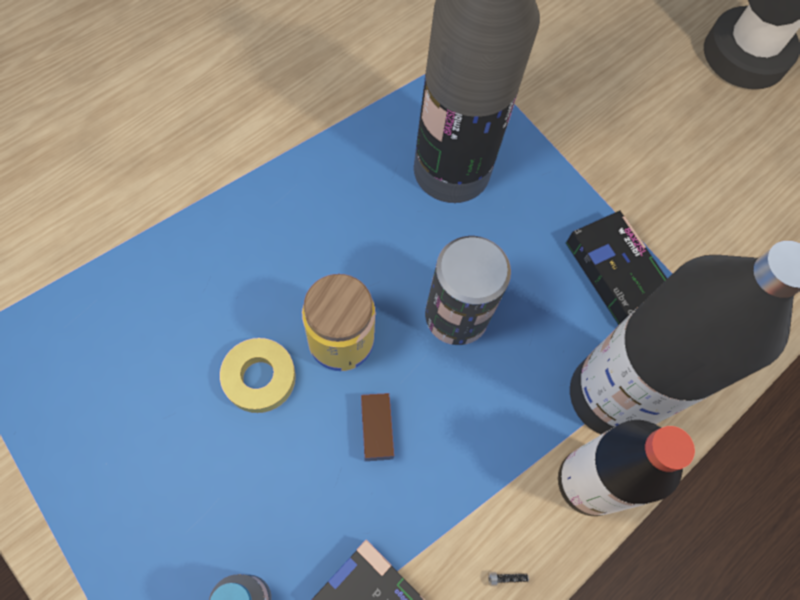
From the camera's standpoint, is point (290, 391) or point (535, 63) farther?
point (535, 63)

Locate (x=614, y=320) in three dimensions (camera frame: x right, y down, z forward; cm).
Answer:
(22.5, 2.1, 72.0)

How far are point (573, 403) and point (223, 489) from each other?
345mm

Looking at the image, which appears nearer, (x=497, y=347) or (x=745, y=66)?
(x=497, y=347)

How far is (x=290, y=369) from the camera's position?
662 mm

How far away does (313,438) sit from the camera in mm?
658

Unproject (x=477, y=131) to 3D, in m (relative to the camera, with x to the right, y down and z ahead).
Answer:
(0.072, -0.157, 0.640)

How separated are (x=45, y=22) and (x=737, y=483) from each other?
1.376m

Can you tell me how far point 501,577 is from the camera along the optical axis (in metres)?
0.611

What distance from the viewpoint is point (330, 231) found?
741 millimetres

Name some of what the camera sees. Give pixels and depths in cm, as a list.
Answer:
- bottle (625,468): 51.4 cm

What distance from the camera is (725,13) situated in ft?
2.768

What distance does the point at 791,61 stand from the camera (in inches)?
32.28

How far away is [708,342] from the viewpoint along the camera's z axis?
45.0cm

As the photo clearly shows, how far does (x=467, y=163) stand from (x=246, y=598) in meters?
0.441

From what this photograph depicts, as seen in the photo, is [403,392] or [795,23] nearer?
[403,392]

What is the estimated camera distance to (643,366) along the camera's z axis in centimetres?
52.1

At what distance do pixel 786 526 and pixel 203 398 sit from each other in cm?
117.1
